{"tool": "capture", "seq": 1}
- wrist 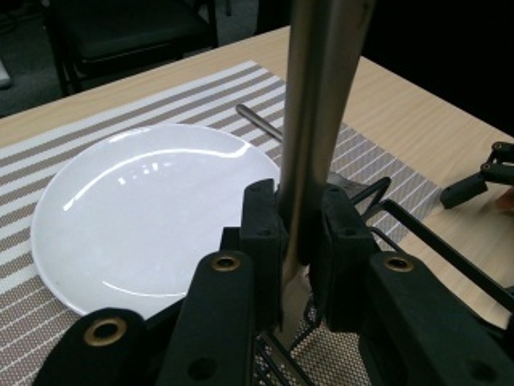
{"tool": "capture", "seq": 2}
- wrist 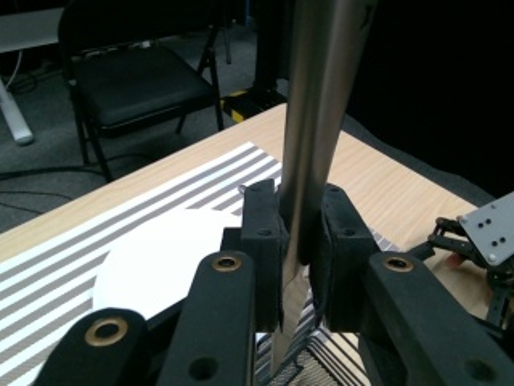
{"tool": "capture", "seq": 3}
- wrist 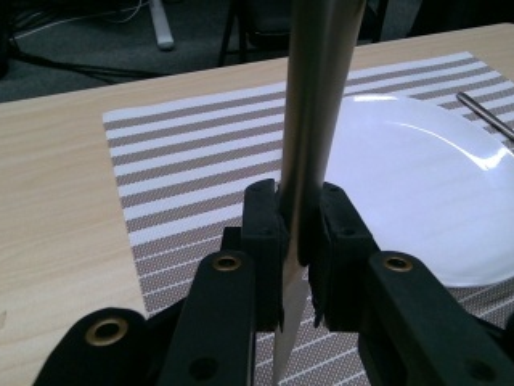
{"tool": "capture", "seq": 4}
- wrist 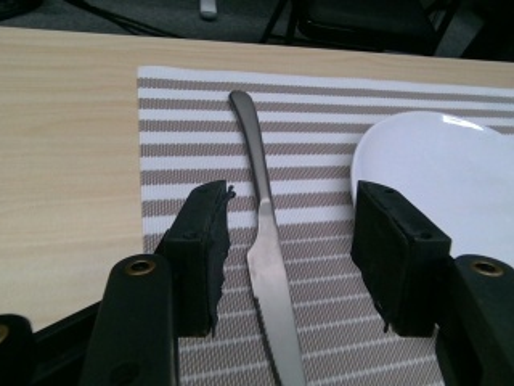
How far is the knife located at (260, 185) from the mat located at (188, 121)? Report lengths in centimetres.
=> 7.5 cm
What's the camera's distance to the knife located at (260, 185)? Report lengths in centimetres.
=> 22.6 cm
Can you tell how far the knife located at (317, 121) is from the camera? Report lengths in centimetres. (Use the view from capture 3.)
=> 6.8 cm
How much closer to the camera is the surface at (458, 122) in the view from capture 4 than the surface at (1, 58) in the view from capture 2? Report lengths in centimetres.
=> 159.4 cm
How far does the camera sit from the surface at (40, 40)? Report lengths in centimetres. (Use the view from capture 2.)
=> 175.9 cm
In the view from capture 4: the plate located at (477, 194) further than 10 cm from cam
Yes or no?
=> Yes
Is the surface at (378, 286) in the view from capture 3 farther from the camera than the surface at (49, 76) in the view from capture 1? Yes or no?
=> No
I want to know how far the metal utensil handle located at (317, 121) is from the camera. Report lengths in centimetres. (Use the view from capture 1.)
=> 6.7 cm
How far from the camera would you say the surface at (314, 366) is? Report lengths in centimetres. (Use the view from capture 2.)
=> 32.8 cm
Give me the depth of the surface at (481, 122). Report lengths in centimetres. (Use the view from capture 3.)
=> 35.2 cm
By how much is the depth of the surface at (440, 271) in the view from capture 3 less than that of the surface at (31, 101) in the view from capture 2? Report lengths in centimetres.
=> 158.0 cm
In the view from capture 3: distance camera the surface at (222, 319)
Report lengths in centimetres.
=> 5.7 cm
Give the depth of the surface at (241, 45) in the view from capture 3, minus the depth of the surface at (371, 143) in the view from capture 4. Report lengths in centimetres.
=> 70.8 cm
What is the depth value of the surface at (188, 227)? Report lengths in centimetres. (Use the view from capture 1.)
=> 28.1 cm
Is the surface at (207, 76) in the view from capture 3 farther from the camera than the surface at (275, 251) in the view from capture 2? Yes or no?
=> Yes
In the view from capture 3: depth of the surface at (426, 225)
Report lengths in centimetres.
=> 26.1 cm
